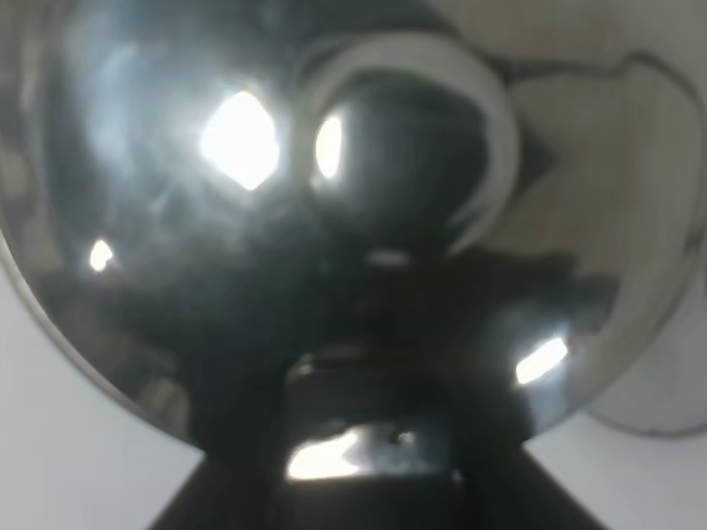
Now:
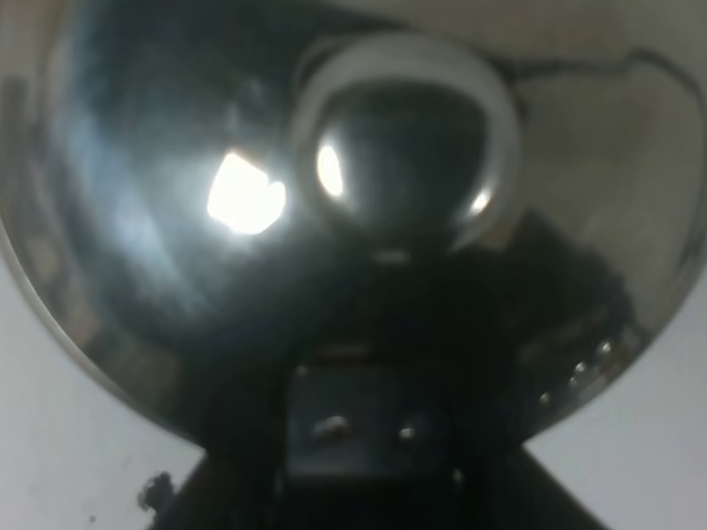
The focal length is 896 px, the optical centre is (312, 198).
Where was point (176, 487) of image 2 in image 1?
on the gripper
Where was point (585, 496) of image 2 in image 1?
on the gripper
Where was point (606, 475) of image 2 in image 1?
on the gripper
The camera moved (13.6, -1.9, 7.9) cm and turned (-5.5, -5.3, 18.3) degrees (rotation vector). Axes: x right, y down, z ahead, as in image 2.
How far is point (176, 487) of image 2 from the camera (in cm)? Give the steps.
In image 1: it moves with the camera, so can't triangulate
Estimated depth ≈ 10.5 cm
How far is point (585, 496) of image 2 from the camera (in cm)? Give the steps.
In image 1: it moves with the camera, so can't triangulate
Estimated depth ≈ 9.2 cm
